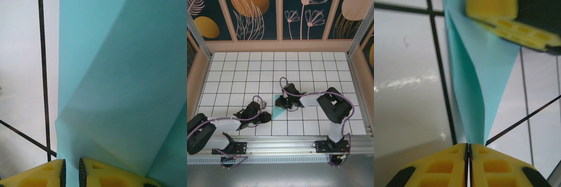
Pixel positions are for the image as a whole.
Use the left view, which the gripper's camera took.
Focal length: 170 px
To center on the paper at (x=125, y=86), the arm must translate right.
